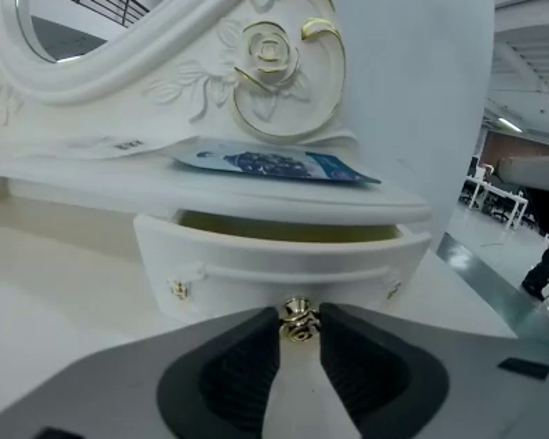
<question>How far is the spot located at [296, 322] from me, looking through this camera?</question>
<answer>It's about 10.3 centimetres away.</answer>
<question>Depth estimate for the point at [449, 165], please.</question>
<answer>Close to 29.0 centimetres.</answer>
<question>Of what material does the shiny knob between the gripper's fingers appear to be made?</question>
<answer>It appears to be made of gold-coloured metal.</answer>
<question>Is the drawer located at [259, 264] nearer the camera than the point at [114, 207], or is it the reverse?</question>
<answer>The drawer located at [259, 264] is nearer.</answer>
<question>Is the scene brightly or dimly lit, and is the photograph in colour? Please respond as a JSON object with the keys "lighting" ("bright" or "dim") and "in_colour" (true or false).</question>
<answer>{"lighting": "bright", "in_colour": true}</answer>
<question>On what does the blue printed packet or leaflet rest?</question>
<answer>On the white shelf above the drawer</answer>
